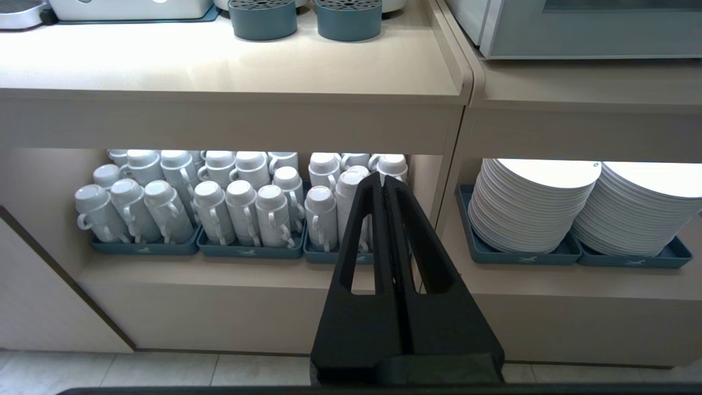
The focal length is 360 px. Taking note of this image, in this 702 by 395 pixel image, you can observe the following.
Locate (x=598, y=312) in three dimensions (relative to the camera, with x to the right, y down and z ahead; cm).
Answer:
(61.4, 27.9, 88.3)

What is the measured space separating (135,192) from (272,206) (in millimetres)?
331

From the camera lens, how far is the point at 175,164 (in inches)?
33.96

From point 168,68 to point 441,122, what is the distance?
420mm

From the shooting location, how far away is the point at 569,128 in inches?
20.07

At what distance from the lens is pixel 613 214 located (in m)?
0.831

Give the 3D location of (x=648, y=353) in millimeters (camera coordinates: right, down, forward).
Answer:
(865, 446, 1036)

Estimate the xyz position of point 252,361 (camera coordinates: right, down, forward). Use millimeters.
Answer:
(-313, 503, 1118)

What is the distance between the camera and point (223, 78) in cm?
51.9

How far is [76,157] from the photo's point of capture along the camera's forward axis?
0.846 m

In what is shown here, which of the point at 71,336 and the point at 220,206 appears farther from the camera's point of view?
the point at 71,336

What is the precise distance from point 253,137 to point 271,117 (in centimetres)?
4.8

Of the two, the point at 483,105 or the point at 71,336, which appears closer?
the point at 483,105

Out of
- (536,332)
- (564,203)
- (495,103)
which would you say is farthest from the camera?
(536,332)

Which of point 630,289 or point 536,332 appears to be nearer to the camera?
point 630,289

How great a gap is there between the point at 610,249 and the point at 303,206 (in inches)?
30.46

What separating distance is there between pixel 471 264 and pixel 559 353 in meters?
0.452

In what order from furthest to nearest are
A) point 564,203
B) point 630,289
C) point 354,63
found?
1. point 630,289
2. point 564,203
3. point 354,63

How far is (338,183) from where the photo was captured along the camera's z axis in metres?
0.797

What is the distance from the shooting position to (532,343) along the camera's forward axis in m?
1.007

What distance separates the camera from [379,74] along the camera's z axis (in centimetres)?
53.1

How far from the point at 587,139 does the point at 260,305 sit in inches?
30.85

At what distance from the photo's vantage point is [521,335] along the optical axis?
980 millimetres
